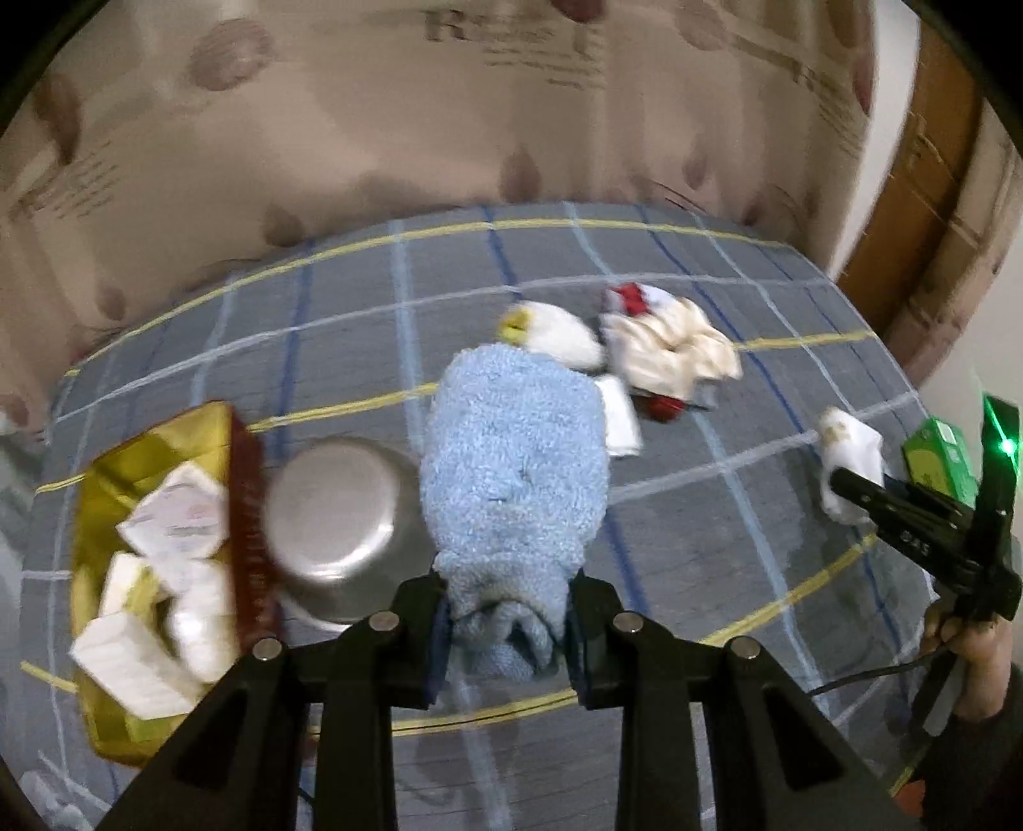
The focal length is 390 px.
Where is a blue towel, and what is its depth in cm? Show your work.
Pixel: (513, 474)
Endpoints: (421, 497), (598, 527)
Apparent size = sqrt((598 - 421)^2 + (527 - 497)^2) = 180 px
Physical size: about 5.6 cm
Depth = focal length * physical size / apparent size = 390 * 5.6 / 180 = 12.1 cm
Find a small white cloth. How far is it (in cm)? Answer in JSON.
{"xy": [669, 347], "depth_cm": 25.3}
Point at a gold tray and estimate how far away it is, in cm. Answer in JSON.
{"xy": [208, 434], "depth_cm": 23.3}
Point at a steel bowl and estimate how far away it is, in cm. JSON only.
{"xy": [343, 518], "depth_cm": 18.6}
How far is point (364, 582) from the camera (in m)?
0.179
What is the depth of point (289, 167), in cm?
28.2
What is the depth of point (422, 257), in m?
0.372
